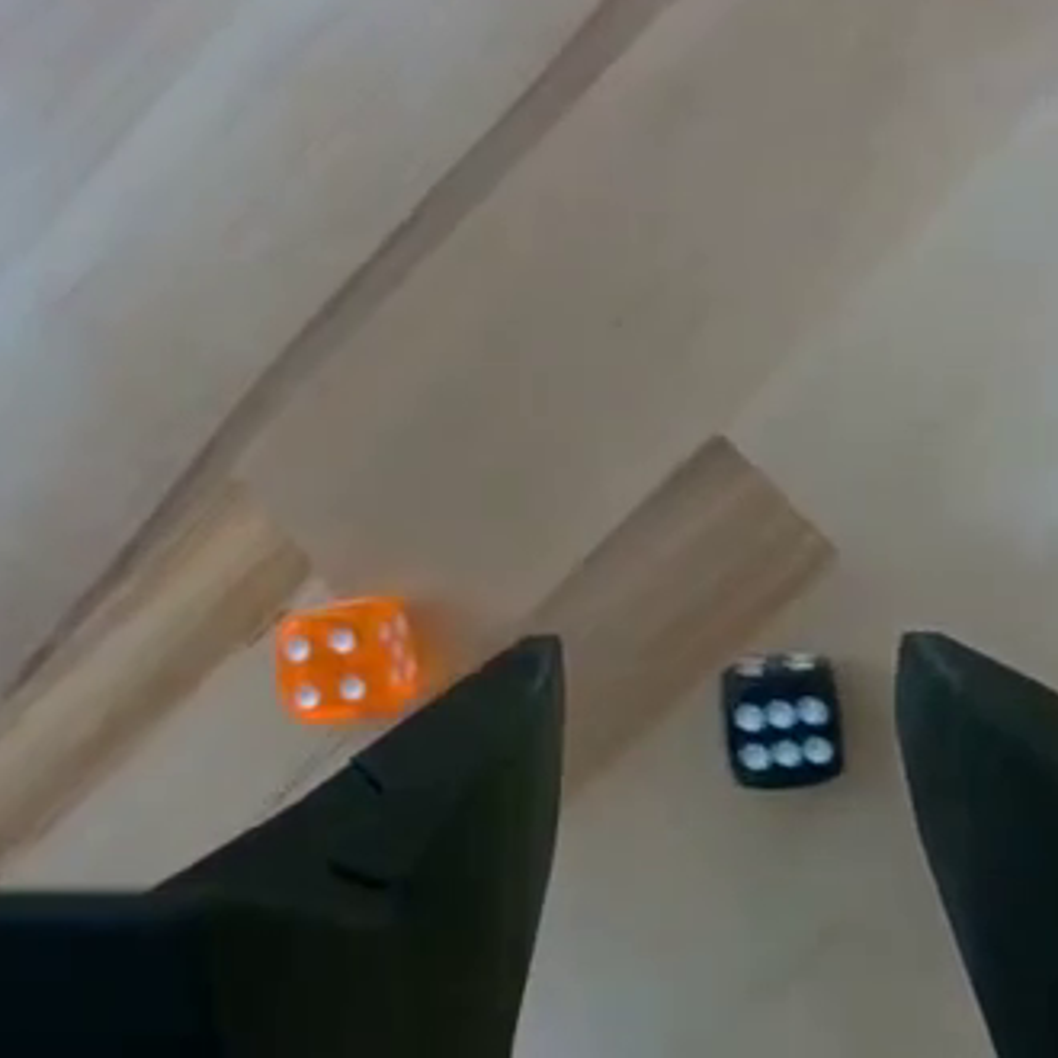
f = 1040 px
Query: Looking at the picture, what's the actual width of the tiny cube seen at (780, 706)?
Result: 0.013 m
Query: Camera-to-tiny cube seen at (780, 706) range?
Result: 0.121 m
